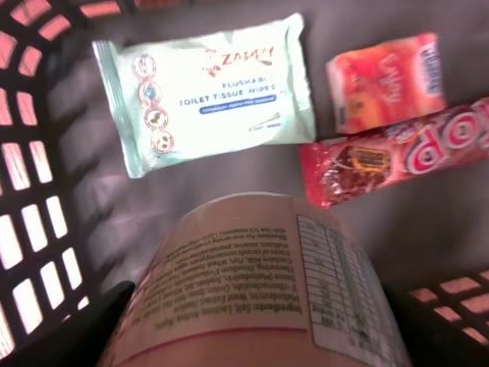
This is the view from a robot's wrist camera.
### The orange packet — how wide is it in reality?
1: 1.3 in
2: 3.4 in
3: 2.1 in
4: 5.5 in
3

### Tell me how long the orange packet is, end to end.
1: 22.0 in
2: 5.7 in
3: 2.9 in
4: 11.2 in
3

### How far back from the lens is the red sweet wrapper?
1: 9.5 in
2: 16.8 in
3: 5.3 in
1

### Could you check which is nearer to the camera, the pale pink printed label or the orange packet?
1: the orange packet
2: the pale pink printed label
2

